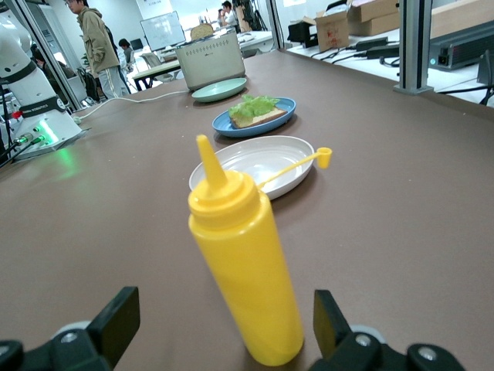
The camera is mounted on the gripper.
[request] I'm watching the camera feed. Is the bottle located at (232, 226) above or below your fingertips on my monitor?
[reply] above
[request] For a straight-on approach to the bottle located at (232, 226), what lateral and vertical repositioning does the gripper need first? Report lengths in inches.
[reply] right: 0.1 inches; up: 1.6 inches
